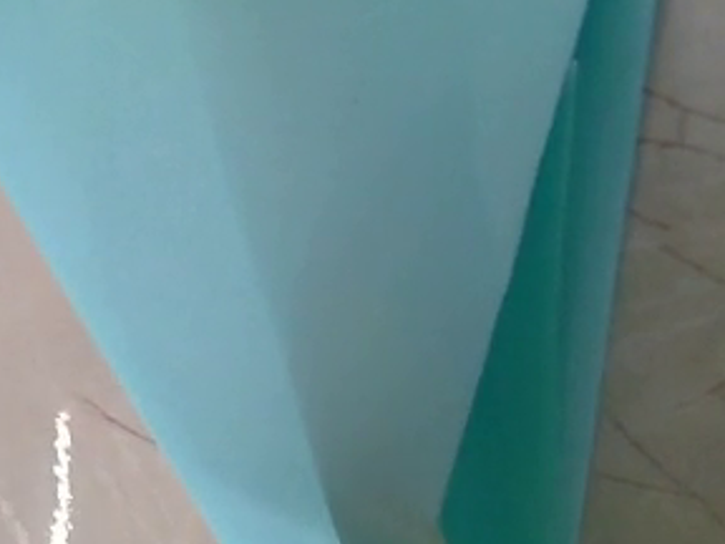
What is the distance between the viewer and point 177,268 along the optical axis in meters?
0.104

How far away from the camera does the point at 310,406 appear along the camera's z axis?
9.9 cm

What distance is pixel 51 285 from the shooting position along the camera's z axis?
4.67 inches

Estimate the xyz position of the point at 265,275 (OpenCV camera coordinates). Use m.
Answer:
(-0.010, 0.000, 0.096)

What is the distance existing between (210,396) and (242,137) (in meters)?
0.031

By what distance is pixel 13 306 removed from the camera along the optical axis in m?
0.126

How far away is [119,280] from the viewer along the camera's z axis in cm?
11.0

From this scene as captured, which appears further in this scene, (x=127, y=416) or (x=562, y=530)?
(x=127, y=416)

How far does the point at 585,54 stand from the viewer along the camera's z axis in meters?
0.071

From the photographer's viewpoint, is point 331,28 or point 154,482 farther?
point 154,482

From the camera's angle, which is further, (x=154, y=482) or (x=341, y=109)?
(x=154, y=482)

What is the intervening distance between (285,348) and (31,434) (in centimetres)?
5.5

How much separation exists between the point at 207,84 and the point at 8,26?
3.0 centimetres

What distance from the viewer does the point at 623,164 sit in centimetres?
7.2

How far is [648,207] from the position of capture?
73 mm

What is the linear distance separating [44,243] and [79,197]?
11 millimetres

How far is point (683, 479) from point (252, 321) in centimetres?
4.2

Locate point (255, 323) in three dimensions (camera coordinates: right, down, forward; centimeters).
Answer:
(-1.1, 0.5, 9.9)

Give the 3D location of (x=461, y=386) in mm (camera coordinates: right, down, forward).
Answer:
(8, 10, 87)

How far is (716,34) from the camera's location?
67 mm
